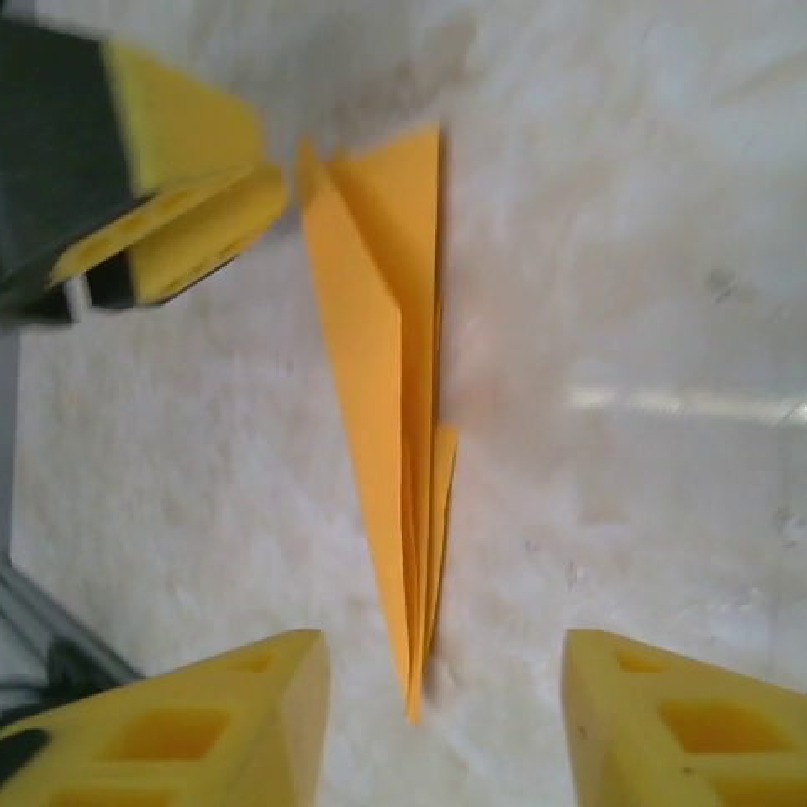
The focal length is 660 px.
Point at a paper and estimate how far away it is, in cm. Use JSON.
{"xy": [369, 202], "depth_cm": 23.8}
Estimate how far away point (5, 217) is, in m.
0.136
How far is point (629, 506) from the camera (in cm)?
16.5
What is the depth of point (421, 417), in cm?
21.2
